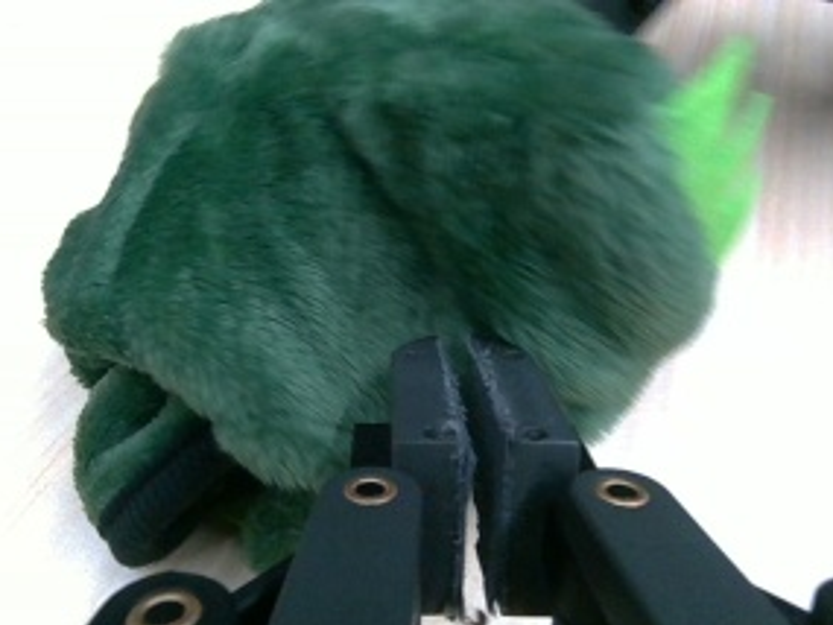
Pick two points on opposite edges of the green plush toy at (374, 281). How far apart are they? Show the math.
Physical size ≈ 12.5 cm
Endpoints: (45, 281), (711, 281)
Size in the image = 711 − 45 = 666 px
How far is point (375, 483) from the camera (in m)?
0.072
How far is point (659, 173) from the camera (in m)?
0.099
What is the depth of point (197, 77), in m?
0.128
